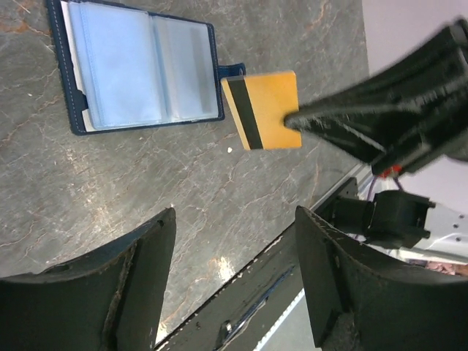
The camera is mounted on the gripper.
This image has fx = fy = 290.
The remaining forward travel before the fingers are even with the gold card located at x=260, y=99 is 103 mm.
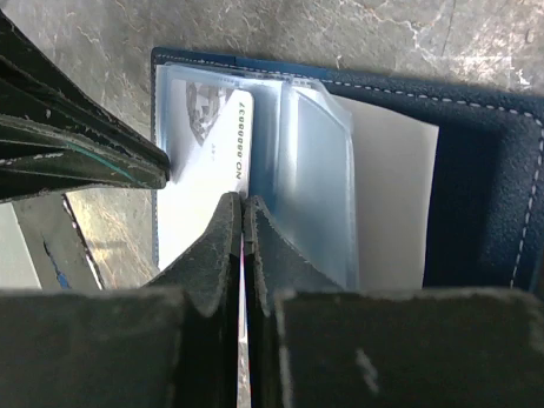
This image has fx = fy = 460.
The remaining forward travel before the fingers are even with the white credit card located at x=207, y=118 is 32 mm.
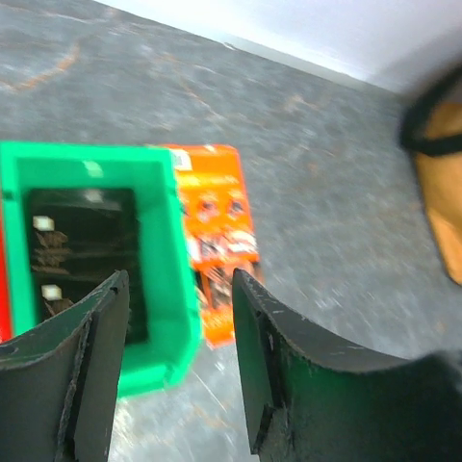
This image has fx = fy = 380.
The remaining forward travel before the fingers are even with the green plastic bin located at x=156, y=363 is 27 mm.
